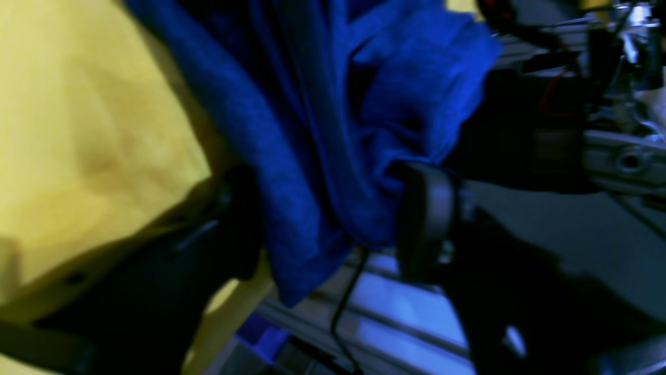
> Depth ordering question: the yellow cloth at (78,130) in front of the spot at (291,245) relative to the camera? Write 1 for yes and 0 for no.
1
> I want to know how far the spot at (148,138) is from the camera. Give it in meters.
0.077 meters
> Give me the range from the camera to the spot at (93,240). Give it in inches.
2.8 inches
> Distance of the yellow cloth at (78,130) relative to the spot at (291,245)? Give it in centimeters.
6.2 centimeters
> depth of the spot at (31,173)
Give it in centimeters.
6.0 centimeters
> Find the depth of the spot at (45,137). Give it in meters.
0.061 meters
